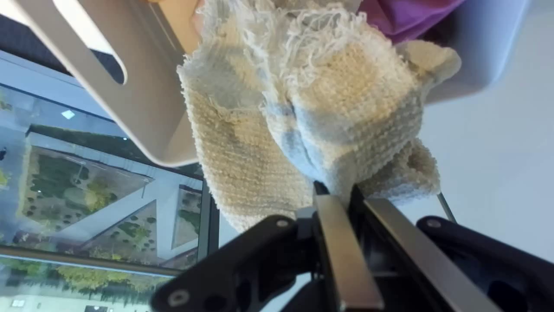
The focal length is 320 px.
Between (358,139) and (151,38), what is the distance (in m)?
0.318

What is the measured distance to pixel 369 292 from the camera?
0.247 feet

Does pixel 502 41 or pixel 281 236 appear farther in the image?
pixel 502 41

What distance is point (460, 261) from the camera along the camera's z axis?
0.112 metres

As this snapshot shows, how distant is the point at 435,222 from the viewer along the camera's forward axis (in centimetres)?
12.2

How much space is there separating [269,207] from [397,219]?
0.272 feet

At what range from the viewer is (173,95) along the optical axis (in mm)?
391

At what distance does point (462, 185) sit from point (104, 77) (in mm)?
703

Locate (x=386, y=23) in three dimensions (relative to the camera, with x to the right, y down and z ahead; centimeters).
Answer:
(10.3, -12.8, 30.3)

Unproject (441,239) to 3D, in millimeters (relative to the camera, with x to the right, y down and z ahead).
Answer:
(58, 30, 115)

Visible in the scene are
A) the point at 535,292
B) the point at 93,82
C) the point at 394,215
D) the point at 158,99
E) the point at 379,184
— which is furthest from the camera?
the point at 158,99

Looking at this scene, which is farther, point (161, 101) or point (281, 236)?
point (161, 101)

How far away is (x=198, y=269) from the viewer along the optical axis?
0.297 ft

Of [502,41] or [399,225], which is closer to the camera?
[399,225]

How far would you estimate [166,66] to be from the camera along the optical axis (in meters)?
0.388

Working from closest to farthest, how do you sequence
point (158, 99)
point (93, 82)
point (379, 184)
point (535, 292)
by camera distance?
point (535, 292) → point (379, 184) → point (93, 82) → point (158, 99)

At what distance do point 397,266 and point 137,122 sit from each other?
30.3 centimetres

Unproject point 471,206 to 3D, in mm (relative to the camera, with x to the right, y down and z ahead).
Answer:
(408, 104, 673)

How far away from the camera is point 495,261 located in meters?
0.102

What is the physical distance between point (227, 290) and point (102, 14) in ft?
1.027

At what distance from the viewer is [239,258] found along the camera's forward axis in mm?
95

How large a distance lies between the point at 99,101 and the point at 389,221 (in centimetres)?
27.7

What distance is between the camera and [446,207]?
712 millimetres
